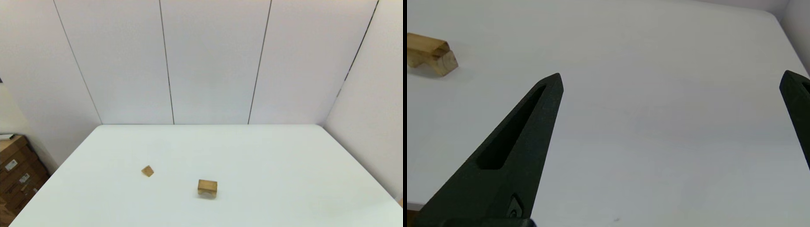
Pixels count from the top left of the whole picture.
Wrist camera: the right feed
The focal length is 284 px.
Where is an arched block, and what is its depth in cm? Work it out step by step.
Pixel: (424, 53)
Edges: (422, 64), (429, 37)
Size in pixels = √((429 − 422)² + (64 − 37)²) = 28 px
True size ≈ 3.7 cm
Depth = focal length × true size / size in pixels = 284 × 3.7 / 28 = 37.5 cm
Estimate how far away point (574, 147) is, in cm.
32.1
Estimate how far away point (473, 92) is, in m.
0.371
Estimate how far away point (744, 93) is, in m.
0.423
